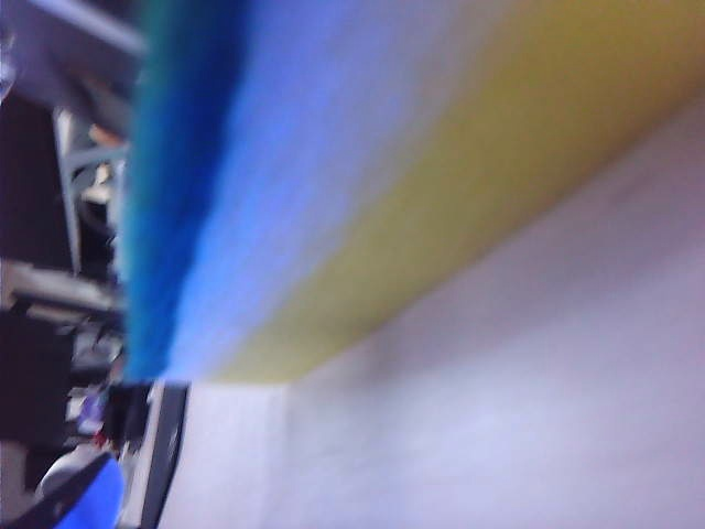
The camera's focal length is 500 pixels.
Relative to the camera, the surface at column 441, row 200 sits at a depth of 0.039 meters.
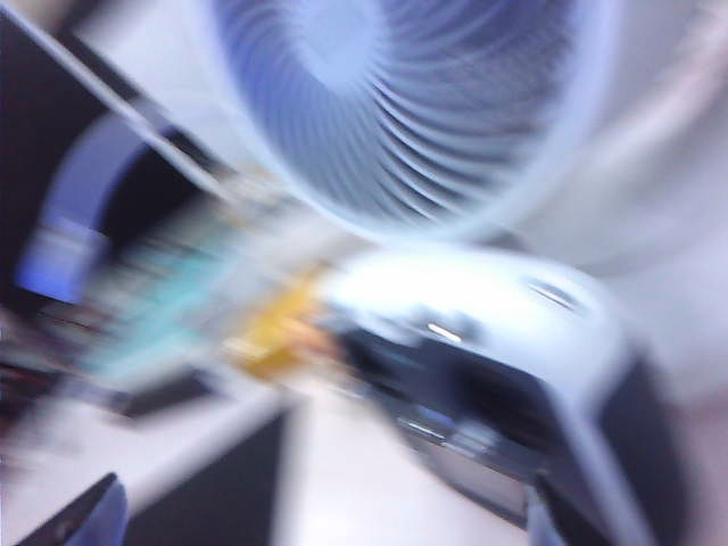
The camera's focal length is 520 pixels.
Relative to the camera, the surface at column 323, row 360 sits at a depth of 0.412 meters.
